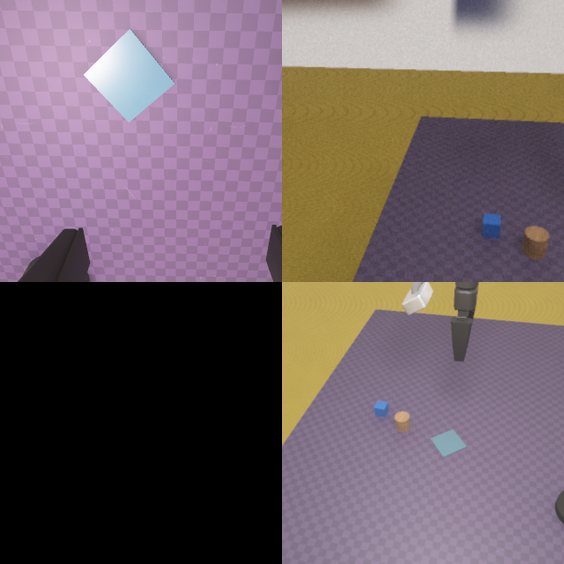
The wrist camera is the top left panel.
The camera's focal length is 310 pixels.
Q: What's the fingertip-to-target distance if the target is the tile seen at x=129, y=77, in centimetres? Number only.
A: 23.0
